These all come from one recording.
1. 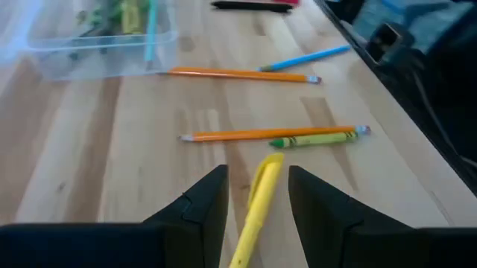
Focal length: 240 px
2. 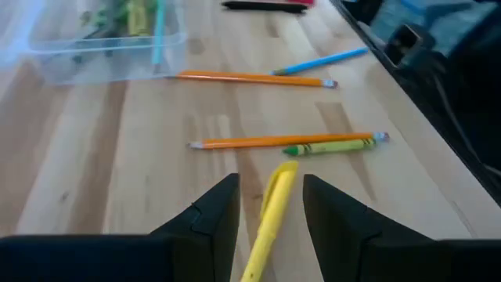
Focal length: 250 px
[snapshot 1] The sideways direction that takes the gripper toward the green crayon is right.
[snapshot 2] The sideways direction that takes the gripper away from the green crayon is left.
